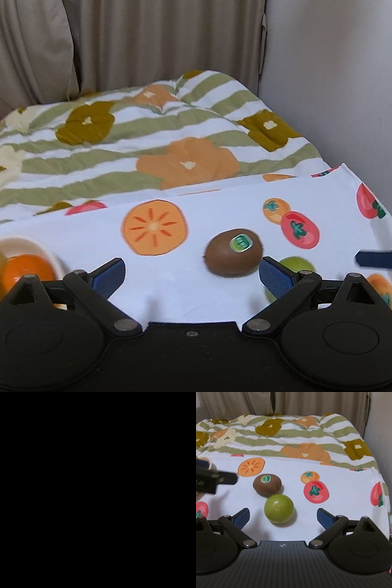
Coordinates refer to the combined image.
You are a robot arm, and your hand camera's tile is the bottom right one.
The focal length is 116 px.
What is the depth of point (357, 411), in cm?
87.0
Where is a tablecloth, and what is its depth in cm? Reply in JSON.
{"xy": [243, 493], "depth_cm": 26.8}
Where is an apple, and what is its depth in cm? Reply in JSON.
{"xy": [279, 509], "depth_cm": 18.4}
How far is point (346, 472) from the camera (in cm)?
28.2
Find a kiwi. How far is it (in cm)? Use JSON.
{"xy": [267, 484], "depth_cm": 23.5}
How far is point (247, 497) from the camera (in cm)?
25.9
